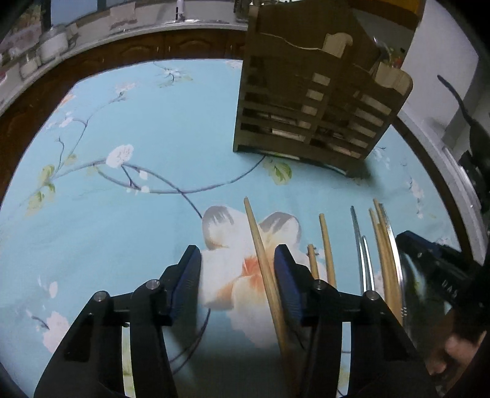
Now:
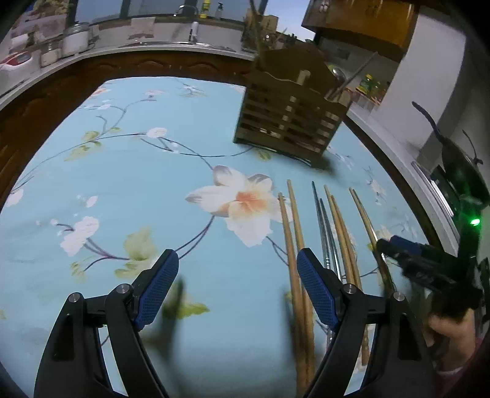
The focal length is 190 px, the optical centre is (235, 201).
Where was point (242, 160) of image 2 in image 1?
[248, 187]
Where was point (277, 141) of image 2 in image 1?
[301, 146]
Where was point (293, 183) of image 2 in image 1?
[327, 218]
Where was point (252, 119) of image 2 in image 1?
[259, 116]
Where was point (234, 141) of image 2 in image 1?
[235, 150]
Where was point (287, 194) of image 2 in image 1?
[320, 241]
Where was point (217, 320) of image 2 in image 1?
out of view
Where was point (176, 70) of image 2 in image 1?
[164, 52]
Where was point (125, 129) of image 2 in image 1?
[82, 156]
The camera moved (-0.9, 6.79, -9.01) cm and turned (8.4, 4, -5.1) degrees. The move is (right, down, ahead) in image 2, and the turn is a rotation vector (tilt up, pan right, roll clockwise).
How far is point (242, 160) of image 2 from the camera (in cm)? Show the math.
Match in image 1: (248, 187)
Lens distortion: small
Corrected for the turn = (248, 187) rotated by (-8.4, -4, 5.1) degrees = (235, 215)
Parallax in y = 215 - 160 = 55 px
Pixels from centre = 215 - 201 = 14 px
Depth = (focal length * move down - pixels from centre * move ahead) / parallax = (190 * 6.79 - 14 * (-9.01)) / 55 = (1290.1 - (-126.14)) / 55 = 1416.24 / 55 = 25.7 cm
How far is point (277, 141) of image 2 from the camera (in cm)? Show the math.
Match in image 1: (301, 146)
Lens distortion: small
Corrected for the turn = (301, 146) rotated by (-8.4, -4, 5.1) degrees = (288, 181)
Parallax in y = 181 - 141 = 40 px
Pixels from centre = 181 - 201 = -20 px
Depth = (focal length * move down - pixels from centre * move ahead) / parallax = (190 * 6.79 - (-20) * (-9.01)) / 40 = (1290.1 - 180.2) / 40 = 1109.9 / 40 = 27.7 cm
